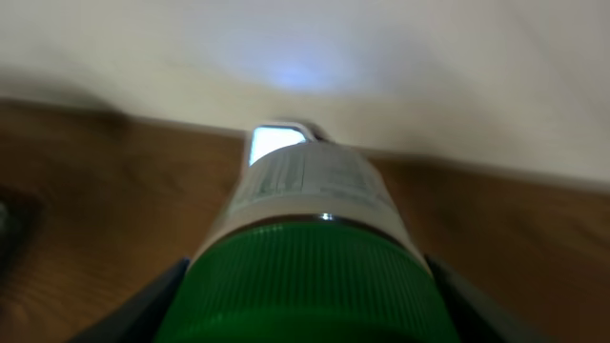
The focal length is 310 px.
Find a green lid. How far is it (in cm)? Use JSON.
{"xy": [295, 281], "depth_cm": 5.6}
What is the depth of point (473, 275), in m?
0.40
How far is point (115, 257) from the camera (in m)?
0.46
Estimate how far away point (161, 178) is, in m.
0.52
